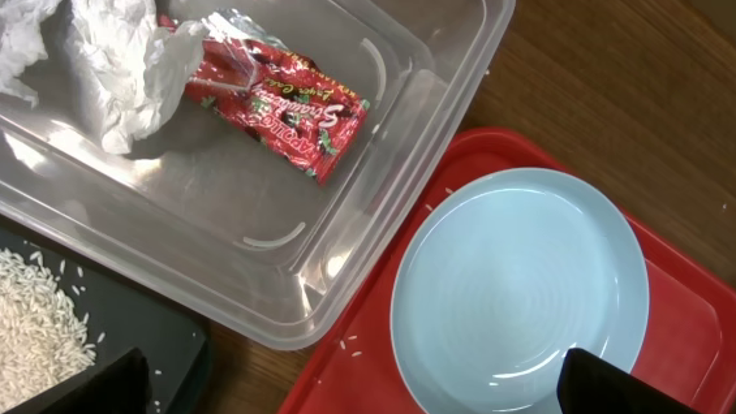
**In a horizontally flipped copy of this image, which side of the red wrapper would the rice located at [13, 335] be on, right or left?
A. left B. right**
B. right

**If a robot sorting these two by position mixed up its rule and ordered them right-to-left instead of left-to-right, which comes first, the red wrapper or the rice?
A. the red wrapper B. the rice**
A. the red wrapper

